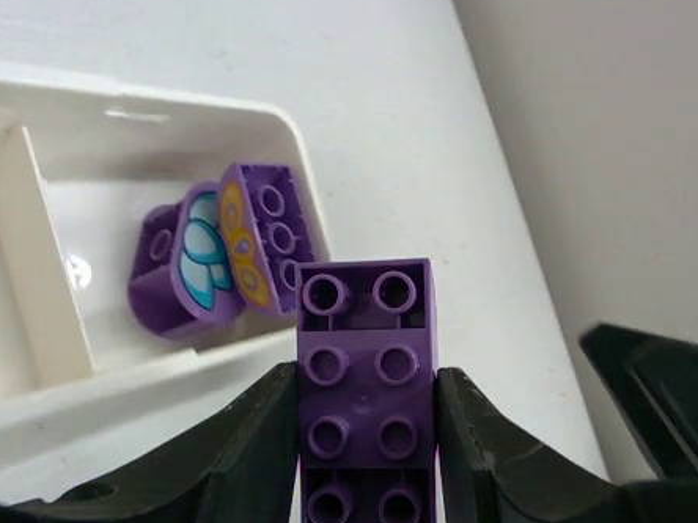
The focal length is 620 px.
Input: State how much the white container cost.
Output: I can't tell the container's price from the photo.
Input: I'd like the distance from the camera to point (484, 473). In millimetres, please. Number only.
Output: 80
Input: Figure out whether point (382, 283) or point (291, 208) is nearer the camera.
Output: point (382, 283)
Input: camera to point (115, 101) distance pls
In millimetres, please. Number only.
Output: 214
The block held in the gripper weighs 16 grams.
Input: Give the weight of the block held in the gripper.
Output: 16 grams
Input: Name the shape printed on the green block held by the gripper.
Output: The held block is purple, with no print visible.
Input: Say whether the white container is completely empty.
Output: No, it isn't empty.
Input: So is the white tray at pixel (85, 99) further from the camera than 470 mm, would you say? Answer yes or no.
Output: no
